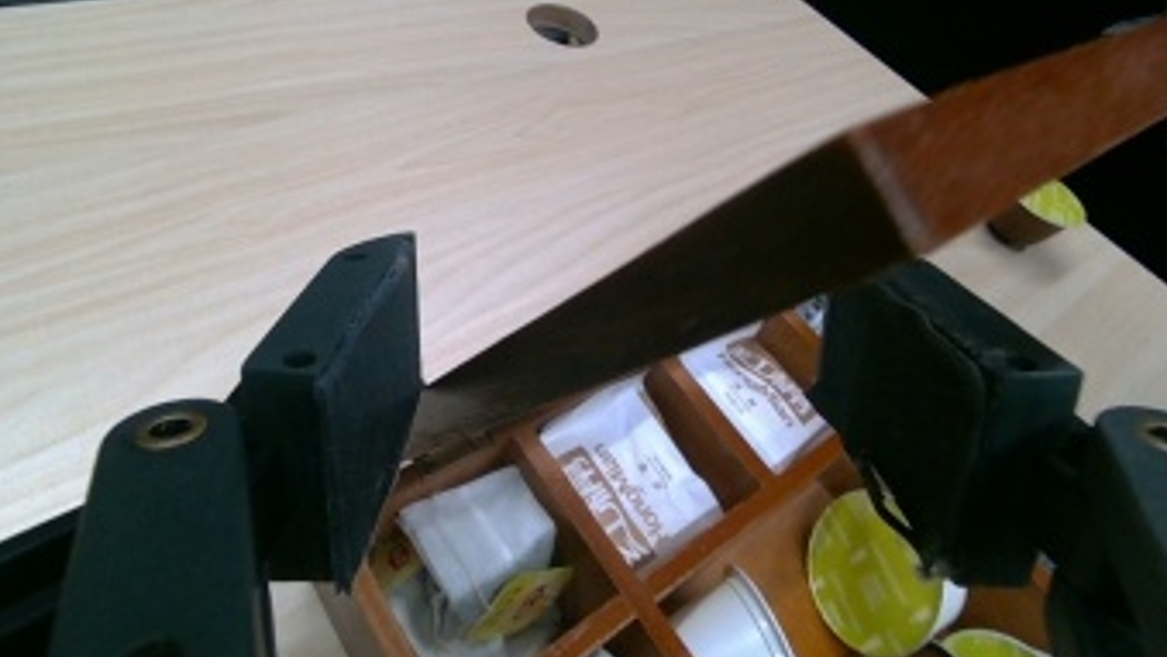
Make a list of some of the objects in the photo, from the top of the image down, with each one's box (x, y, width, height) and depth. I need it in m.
yellow coffee capsule: [988, 179, 100, 72], 0.450 m
white paper packet: [678, 327, 148, 144], 0.282 m
white paper packet: [540, 375, 179, 193], 0.248 m

